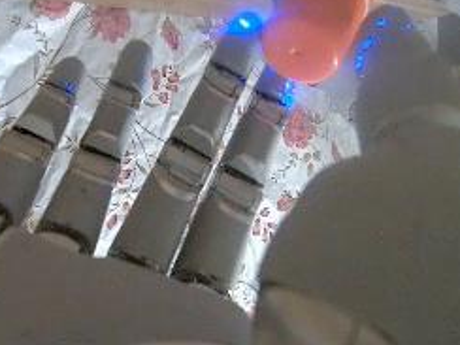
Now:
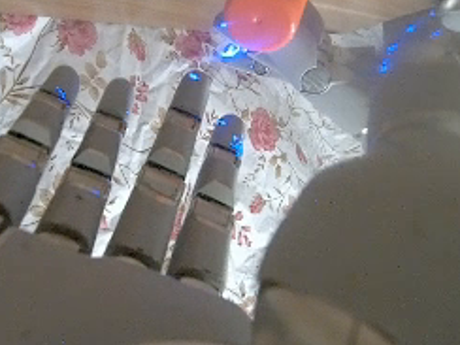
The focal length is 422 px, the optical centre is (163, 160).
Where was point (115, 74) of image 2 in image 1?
[147, 62]
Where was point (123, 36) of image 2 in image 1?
[157, 24]
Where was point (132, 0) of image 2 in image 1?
out of view
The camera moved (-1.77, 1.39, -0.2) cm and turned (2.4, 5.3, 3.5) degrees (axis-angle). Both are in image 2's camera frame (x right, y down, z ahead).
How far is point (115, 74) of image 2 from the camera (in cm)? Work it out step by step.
Same point in image 1: (147, 62)
Lens distortion: small, but non-square pixels can throw off triangulation
Estimated depth ~ 62.5 cm
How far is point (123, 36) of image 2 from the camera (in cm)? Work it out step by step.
Same point in image 1: (157, 24)
Lens distortion: small, but non-square pixels can throw off triangulation
Estimated depth ~ 64.3 cm
